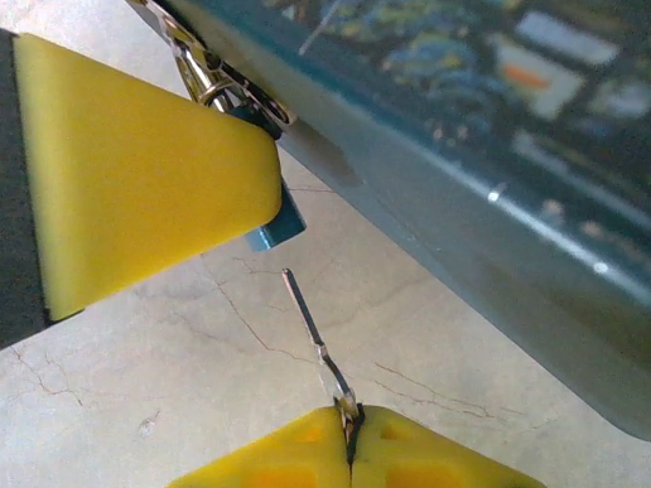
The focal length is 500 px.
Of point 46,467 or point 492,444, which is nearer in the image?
point 492,444

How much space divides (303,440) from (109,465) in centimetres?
12.7

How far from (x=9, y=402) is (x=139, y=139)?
0.651ft

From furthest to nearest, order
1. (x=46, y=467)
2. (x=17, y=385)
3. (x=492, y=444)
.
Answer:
1. (x=17, y=385)
2. (x=46, y=467)
3. (x=492, y=444)

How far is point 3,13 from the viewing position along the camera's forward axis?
0.328 metres

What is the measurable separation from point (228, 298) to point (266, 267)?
1.7 centimetres

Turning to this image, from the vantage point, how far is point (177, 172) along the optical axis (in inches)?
2.83

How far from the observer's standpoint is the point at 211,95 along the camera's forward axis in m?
0.087

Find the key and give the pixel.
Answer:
[310,318]

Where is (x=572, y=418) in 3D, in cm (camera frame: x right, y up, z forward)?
(5.3, -3.8, 10.4)

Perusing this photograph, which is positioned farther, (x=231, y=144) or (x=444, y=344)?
(x=444, y=344)

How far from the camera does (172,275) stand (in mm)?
181

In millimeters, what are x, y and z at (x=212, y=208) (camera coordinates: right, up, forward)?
(-17, 5, 76)

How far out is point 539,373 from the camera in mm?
110

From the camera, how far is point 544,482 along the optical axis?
10.4 centimetres

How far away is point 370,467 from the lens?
2.72 inches

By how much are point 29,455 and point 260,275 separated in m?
0.126

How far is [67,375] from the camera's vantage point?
0.197 meters
